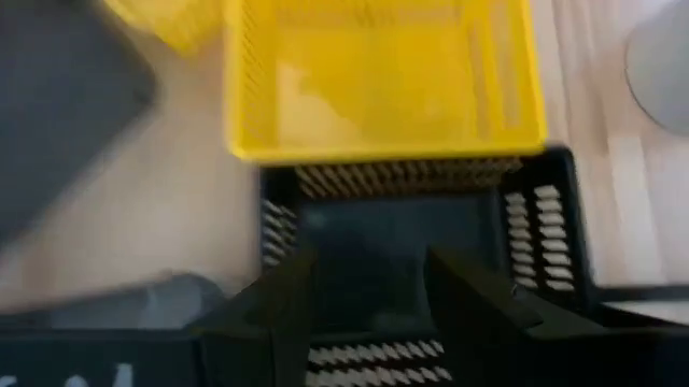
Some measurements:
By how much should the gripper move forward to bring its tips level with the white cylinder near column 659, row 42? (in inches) 5.7 inches from the fingertips.
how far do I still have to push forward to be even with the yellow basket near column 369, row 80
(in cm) 15.0 centimeters along the approach axis.
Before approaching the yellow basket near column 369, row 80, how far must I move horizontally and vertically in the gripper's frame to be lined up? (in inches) Shift 0.3 inches right and 1.8 inches up.
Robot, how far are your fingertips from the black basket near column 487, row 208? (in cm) Around 14.0 centimeters, I'd say.
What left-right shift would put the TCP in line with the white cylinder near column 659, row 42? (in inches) My estimate is 7.4 inches right.
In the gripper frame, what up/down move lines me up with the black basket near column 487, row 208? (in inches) It's 1.1 inches down in the gripper's frame.
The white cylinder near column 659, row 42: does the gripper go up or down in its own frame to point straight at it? It's up.
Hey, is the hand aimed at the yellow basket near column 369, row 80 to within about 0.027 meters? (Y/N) N
